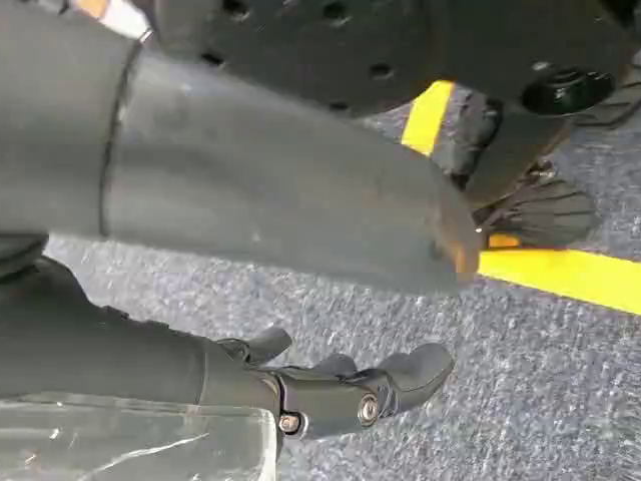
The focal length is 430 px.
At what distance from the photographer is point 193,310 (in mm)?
1040

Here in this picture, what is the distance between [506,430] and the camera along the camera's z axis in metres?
0.612

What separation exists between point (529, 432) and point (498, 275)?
229 mm

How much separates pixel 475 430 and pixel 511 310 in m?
0.189

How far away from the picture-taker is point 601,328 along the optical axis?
57.2 centimetres

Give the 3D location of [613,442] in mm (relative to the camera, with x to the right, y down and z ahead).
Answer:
(378, 260, 536)

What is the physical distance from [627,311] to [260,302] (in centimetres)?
65.8

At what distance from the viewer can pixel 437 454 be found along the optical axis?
2.158 feet

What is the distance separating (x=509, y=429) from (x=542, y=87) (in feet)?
1.705

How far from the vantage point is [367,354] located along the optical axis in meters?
0.771

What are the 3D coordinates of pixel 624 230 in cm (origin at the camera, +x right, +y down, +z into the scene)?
(42.2, -1.3, 58.0)

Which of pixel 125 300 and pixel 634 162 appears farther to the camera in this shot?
pixel 125 300

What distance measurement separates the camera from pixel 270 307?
3.008ft

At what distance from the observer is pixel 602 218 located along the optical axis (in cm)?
59.9

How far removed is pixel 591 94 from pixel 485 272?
1.461ft

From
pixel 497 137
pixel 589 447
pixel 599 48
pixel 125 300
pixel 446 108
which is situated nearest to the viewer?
pixel 599 48

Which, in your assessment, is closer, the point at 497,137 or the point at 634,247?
the point at 497,137

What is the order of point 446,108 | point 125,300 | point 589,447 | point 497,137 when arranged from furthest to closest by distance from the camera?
1. point 125,300
2. point 446,108
3. point 589,447
4. point 497,137

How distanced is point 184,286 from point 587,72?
98.6 cm

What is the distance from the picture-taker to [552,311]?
0.613 m

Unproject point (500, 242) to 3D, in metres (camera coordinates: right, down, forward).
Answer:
(0.282, 0.002, 0.667)

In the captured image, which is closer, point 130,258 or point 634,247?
point 634,247

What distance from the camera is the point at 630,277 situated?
564mm
